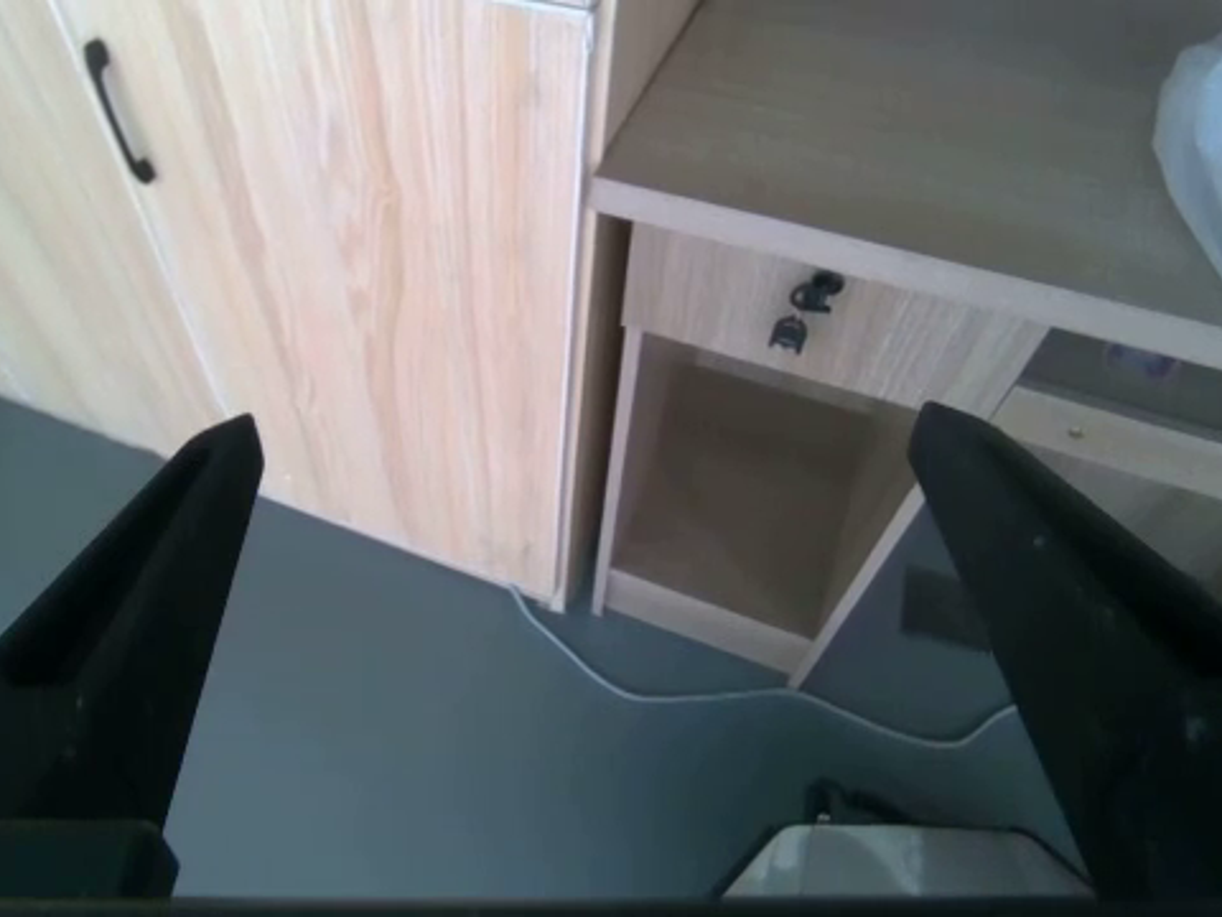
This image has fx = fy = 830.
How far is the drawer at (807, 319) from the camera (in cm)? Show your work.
True size ≈ 29.4 cm
Endpoints: (629, 270), (1014, 377)
Size in pixels = √((1014 − 629)² + (377 − 270)²) = 400 px
Distance from the camera = focal length × true size ÷ size in pixels = 830 × 29.4 ÷ 400 = 61.0 cm
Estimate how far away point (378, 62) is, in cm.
58.6
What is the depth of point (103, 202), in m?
0.811
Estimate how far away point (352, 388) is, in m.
0.894
